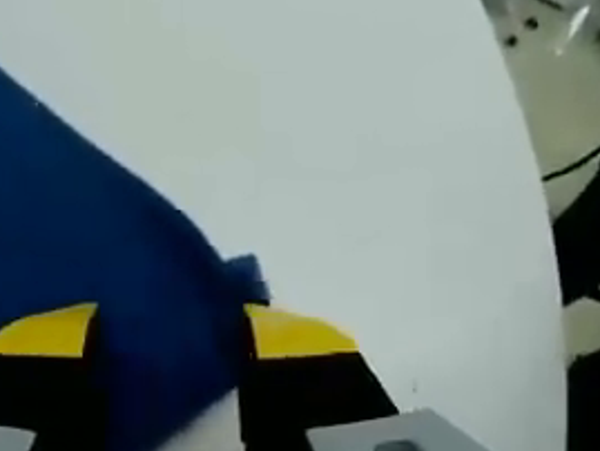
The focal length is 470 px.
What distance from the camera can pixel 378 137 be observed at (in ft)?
0.710

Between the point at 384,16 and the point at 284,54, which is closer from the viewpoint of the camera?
the point at 284,54

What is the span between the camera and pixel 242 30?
0.739ft

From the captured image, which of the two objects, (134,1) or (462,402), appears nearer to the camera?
(462,402)

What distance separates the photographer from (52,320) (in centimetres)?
9.6

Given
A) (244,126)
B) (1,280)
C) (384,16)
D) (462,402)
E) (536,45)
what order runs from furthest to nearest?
(536,45) > (384,16) > (244,126) > (462,402) > (1,280)

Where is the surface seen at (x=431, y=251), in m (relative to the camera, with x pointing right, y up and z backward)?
(0.055, -0.013, -0.194)

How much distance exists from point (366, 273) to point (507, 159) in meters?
0.116

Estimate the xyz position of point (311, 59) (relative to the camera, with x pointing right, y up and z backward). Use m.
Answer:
(0.007, 0.082, -0.229)

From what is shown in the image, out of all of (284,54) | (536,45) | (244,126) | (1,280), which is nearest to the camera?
(1,280)

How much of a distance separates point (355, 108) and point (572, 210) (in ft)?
4.031

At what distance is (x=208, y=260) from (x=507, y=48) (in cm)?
210.0

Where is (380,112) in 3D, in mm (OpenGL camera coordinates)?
(40, 53, -225)

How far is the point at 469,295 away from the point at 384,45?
0.147 m

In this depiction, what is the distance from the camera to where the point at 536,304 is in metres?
0.199

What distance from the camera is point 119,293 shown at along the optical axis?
14.2cm

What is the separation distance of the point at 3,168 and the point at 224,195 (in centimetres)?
8.3

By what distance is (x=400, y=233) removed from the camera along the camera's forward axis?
194 mm

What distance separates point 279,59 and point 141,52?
0.223 feet

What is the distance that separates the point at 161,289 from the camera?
5.78 inches

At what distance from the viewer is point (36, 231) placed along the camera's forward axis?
14.0 centimetres

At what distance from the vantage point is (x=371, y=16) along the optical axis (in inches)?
10.46

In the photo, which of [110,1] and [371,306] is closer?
[371,306]
